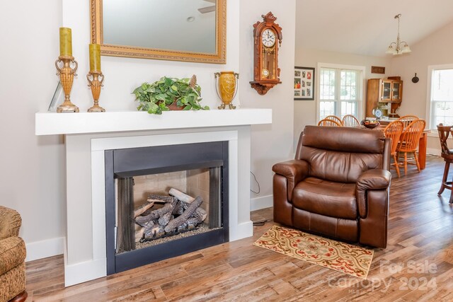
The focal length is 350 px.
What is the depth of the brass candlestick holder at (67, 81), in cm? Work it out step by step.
Endpoints: (66, 56), (67, 112)
Actual size ≈ 35.9 cm
Size in the image = sqrt((67 - 66)^2 + (112 - 56)^2) = 56 px
Depth = focal length * actual size / size in the image = 350 * 35.9 / 56 = 224.4 cm
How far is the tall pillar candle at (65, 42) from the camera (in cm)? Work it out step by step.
Endpoints: (65, 27), (65, 56)
Actual size ≈ 18.7 cm
Size in the image = 56 - 27 = 29 px
Depth = focal length * actual size / size in the image = 350 * 18.7 / 29 = 225.7 cm
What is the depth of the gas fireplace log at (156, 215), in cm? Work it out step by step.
Endpoints: (135, 223), (172, 206)
Actual size ≈ 33.6 cm
Size in the image = sqrt((172 - 135)^2 + (223 - 206)^2) = 41 px
Depth = focal length * actual size / size in the image = 350 * 33.6 / 41 = 286.8 cm
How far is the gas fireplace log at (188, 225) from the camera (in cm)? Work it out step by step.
Endpoints: (177, 231), (197, 217)
Actual size ≈ 20.9 cm
Size in the image = sqrt((197 - 177)^2 + (231 - 217)^2) = 24 px
Depth = focal length * actual size / size in the image = 350 * 20.9 / 24 = 304.8 cm
